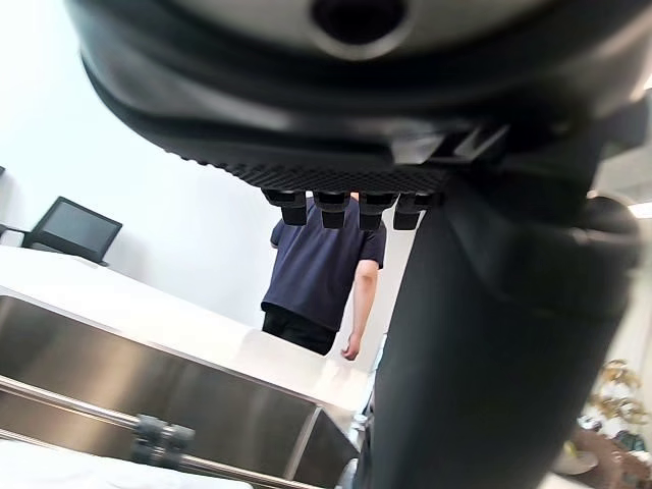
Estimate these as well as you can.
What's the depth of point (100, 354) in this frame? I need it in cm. around 34.3 centimetres
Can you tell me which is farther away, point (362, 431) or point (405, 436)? point (362, 431)
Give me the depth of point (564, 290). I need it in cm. around 4.6 centimetres
